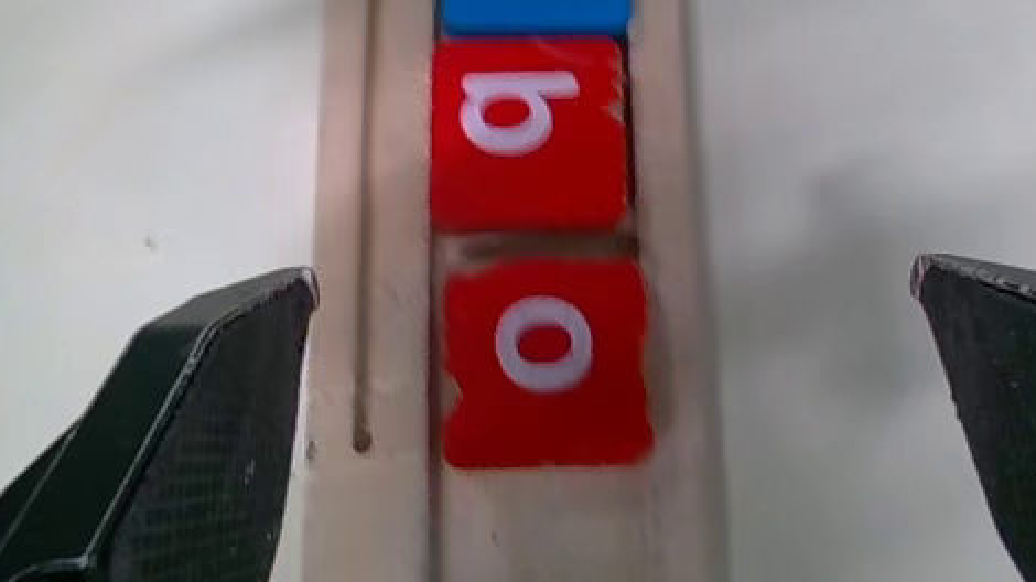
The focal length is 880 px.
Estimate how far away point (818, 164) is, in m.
0.163
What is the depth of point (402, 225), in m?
0.149
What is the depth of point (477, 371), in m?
0.131
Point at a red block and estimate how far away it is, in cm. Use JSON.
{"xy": [545, 333], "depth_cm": 13.2}
